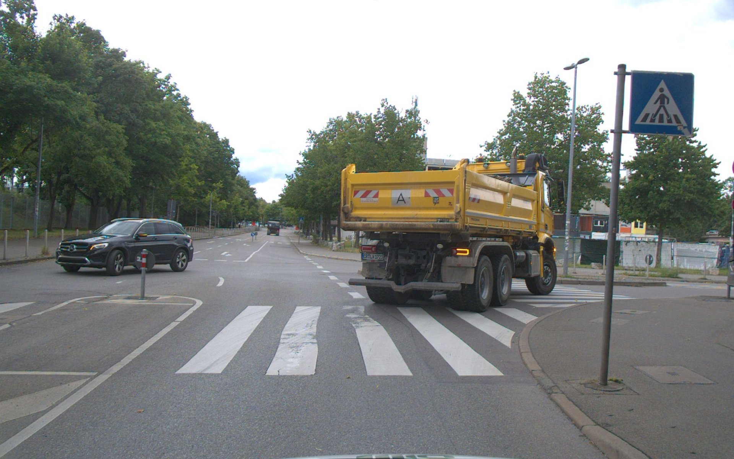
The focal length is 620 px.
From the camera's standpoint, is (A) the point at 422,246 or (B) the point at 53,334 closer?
(B) the point at 53,334

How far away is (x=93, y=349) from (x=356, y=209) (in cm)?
563

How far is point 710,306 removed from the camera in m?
13.3

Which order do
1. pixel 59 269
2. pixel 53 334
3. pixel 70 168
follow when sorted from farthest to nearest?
pixel 70 168 → pixel 59 269 → pixel 53 334

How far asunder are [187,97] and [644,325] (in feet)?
177

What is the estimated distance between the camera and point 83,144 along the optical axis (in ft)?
132

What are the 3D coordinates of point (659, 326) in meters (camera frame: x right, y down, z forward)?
(4.60, 1.53, 9.91)

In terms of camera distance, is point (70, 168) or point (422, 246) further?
point (70, 168)

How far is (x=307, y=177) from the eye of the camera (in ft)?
210

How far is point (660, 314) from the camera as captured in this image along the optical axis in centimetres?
1144

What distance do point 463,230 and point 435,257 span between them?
0.97m

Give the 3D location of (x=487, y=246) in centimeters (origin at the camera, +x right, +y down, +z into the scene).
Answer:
(255, 45, 1370)

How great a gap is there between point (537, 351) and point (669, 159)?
34.5 m

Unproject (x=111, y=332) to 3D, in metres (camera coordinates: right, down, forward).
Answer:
(-3.73, 1.45, 8.79)

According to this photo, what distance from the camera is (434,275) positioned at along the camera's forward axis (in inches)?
468

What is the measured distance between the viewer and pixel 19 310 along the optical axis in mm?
10827

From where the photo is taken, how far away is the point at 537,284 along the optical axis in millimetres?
16017

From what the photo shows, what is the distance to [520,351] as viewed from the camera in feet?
26.2

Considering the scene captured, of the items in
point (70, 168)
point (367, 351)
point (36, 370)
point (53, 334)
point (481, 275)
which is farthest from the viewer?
point (70, 168)

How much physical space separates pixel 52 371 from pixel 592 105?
37.4 meters

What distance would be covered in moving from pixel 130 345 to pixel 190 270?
520 inches

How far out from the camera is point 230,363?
23.1 feet

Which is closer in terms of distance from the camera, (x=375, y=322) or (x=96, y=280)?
(x=375, y=322)
